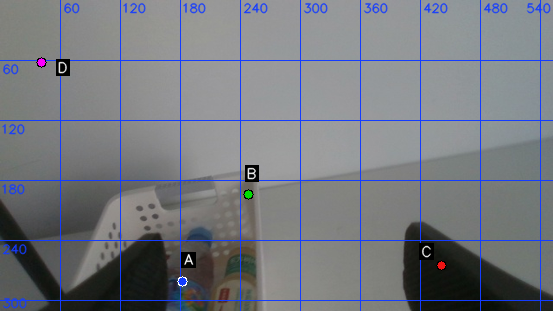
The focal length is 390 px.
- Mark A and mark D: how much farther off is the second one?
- roughly 10.4cm
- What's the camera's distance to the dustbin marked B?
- roughly 48.4cm
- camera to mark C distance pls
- roughly 9.5cm
